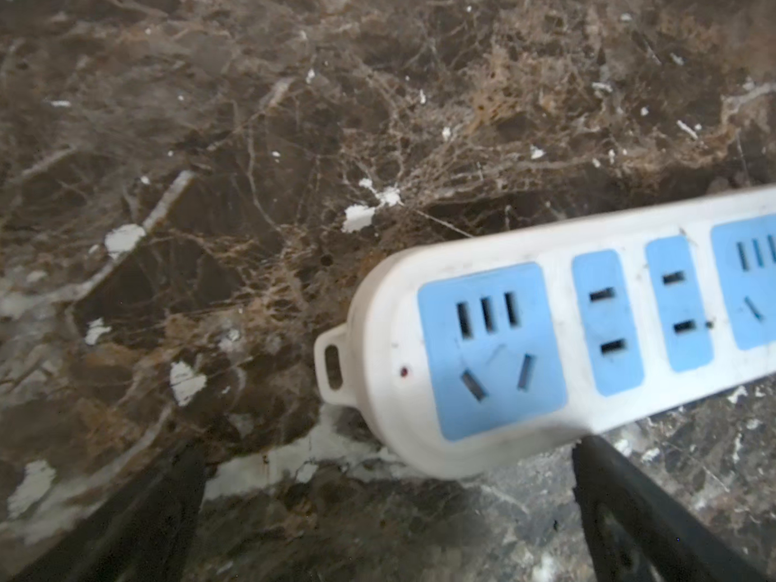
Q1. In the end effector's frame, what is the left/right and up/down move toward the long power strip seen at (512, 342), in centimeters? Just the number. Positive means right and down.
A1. [3.1, -2.8]

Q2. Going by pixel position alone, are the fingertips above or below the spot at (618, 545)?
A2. above

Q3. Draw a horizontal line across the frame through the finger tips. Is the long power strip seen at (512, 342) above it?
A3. yes

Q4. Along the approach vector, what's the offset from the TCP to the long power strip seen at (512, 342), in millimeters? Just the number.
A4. 10

